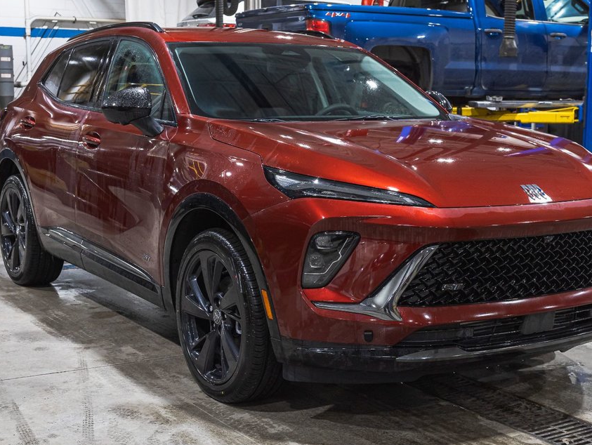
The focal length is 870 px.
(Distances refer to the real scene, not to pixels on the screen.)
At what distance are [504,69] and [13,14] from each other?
42.5 feet

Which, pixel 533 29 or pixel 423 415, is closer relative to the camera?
pixel 423 415

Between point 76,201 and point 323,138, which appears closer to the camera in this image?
point 323,138

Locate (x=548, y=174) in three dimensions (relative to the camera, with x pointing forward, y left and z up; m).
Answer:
(3.35, -0.98, 0.19)

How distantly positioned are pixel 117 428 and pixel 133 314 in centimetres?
177

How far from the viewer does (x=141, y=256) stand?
13.4ft

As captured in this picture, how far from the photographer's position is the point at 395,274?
116 inches

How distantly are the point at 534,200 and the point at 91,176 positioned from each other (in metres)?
2.31

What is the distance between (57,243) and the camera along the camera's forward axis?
16.2 feet

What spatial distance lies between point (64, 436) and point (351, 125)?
1.79 m

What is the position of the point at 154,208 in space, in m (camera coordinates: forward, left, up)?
(3.88, 0.63, 0.06)

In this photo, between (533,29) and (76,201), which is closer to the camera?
(76,201)

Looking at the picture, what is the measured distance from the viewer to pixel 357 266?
2969 mm

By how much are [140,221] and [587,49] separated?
303 inches

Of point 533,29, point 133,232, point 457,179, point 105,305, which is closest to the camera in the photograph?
point 457,179

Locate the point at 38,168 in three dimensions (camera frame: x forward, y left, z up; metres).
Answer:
(5.10, 1.51, 0.31)

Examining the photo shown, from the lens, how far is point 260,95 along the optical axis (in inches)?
160

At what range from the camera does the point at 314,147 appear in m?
3.29

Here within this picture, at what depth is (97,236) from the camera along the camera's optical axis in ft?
14.7

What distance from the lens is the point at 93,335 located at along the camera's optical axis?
15.1ft

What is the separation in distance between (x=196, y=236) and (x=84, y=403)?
83 cm

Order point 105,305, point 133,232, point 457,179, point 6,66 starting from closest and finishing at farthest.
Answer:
1. point 457,179
2. point 133,232
3. point 105,305
4. point 6,66

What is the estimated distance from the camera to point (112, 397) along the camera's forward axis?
365 centimetres
